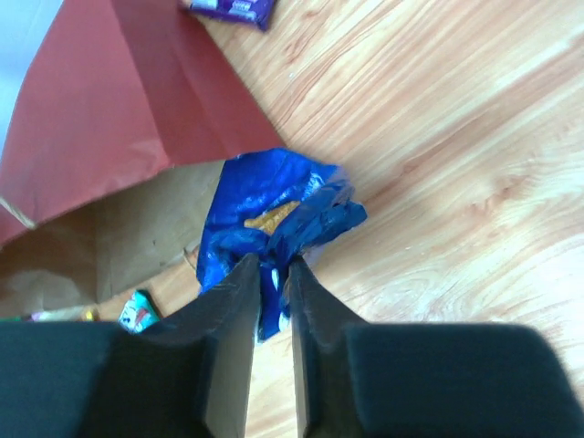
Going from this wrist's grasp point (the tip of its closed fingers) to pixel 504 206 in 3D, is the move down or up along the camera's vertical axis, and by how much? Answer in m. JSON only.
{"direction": "up", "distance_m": 0.026}

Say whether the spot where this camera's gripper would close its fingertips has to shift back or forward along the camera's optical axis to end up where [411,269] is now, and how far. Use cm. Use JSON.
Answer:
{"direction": "forward", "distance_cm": 13.2}

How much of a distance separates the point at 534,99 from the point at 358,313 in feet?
0.761

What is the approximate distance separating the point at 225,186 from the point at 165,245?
5.94 inches

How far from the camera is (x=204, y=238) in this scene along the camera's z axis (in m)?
0.379

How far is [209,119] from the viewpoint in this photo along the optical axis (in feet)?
1.073

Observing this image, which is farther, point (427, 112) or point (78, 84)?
point (78, 84)

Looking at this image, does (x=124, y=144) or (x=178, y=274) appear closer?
(x=124, y=144)

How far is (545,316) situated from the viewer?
0.752 ft

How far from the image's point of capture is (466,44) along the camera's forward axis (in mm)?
258

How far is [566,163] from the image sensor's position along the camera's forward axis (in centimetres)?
22.4

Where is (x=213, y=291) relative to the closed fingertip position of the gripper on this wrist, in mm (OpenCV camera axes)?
(-15, 2, -48)

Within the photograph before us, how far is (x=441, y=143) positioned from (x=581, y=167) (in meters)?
0.087

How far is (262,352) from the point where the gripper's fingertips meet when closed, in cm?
25.6

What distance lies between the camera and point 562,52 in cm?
22.5

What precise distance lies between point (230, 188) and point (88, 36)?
0.664 feet

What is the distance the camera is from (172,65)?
13.46 inches

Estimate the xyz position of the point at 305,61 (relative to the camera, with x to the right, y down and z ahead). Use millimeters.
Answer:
(15, -150, 342)

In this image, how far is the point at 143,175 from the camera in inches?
11.00

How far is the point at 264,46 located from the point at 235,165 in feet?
0.435

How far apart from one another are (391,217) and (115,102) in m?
0.258

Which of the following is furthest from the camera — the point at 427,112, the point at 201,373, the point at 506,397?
the point at 427,112

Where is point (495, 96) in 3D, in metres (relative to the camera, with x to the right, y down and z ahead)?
(0.145, -0.085, 0.247)

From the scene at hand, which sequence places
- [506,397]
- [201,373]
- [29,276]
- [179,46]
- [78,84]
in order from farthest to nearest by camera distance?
1. [29,276]
2. [179,46]
3. [78,84]
4. [201,373]
5. [506,397]

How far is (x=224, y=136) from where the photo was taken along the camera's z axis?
1.058ft

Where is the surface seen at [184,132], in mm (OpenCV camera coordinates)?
(-89, -72, 303)
